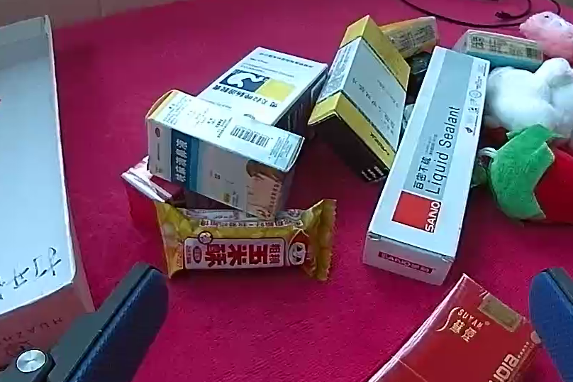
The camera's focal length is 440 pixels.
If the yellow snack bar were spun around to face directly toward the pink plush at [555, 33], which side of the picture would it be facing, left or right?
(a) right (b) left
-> (a)
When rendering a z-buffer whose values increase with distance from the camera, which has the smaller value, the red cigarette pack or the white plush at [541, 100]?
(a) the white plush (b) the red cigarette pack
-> (b)
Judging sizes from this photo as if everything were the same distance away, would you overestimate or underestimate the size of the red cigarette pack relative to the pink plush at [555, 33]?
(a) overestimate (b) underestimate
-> (a)
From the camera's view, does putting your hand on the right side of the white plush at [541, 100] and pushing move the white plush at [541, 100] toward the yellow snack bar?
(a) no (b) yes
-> (b)
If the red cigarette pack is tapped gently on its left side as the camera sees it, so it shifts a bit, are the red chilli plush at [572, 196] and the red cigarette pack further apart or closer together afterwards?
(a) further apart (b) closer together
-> (b)
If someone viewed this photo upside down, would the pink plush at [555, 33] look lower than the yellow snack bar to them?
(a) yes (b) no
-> (a)
